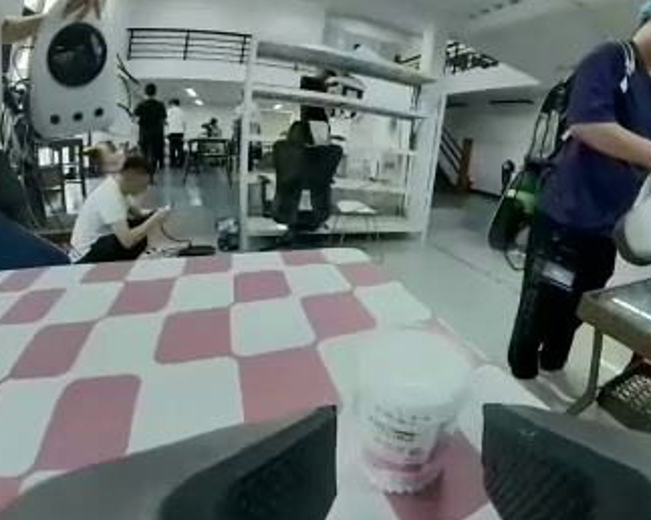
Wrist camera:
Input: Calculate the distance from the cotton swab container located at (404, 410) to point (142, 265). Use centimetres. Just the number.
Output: 43.0
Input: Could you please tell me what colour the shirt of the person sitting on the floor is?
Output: The person sitting on the floor is wearing a white shirt.
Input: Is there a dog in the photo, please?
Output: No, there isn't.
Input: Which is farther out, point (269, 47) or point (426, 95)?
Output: point (426, 95)
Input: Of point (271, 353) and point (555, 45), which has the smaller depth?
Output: point (271, 353)
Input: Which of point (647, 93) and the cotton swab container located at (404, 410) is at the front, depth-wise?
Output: cotton swab container located at (404, 410)
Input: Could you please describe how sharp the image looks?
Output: The image is rather soft and blurry, with little fine detail.
